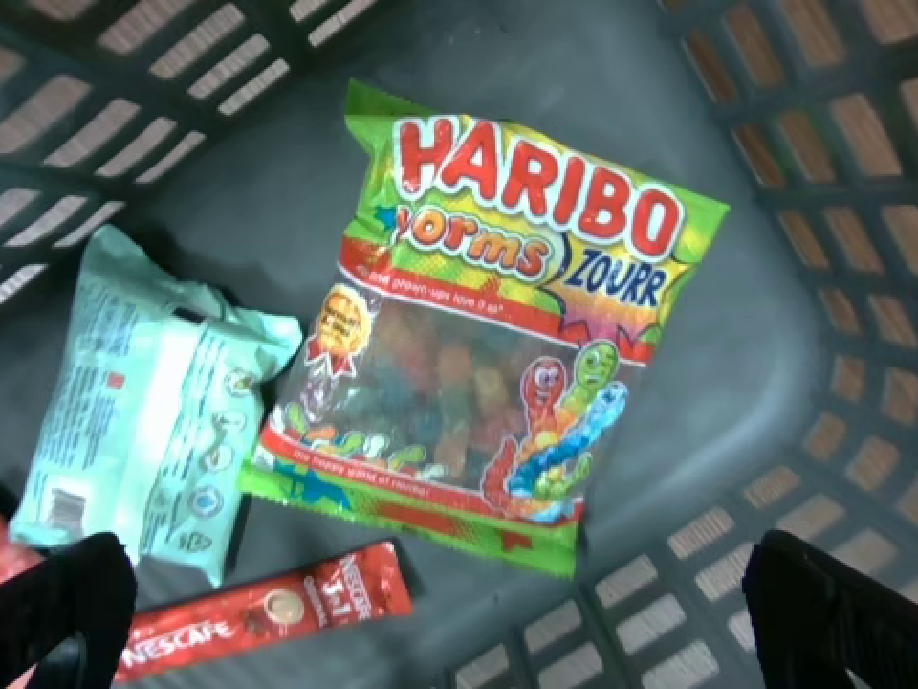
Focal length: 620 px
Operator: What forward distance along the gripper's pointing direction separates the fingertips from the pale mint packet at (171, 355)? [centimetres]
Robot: 11.9 cm
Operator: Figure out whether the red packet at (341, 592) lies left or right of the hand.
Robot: Left
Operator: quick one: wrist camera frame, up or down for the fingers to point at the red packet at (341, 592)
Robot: Down
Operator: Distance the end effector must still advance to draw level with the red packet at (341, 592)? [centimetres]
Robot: 12.2 cm
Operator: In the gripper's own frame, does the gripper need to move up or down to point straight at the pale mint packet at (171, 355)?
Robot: Down
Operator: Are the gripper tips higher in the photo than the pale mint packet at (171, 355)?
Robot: No
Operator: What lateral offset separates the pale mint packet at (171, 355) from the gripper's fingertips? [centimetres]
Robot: Left by 9.3 cm
